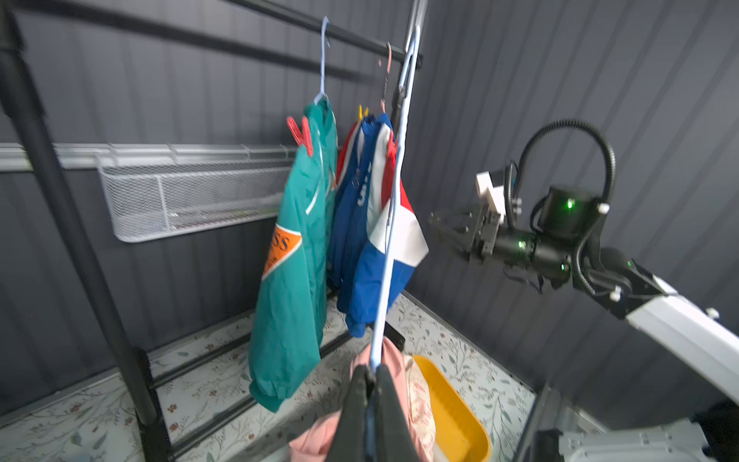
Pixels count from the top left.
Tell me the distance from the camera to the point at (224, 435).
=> Roughly 0.521 m
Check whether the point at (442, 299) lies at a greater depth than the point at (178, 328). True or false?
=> True
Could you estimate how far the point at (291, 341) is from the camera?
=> Roughly 0.396 m
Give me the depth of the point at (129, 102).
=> Roughly 0.444 m
